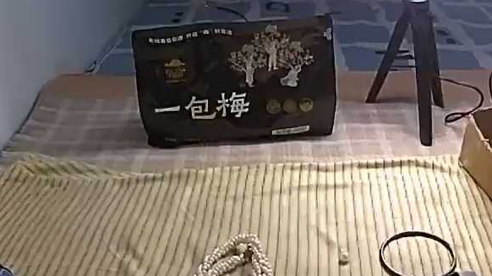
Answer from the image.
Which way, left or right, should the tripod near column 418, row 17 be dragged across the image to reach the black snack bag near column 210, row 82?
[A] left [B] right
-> A
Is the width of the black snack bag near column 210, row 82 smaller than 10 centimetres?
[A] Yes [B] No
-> B
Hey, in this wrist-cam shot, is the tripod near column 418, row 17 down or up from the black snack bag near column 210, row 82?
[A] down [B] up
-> B
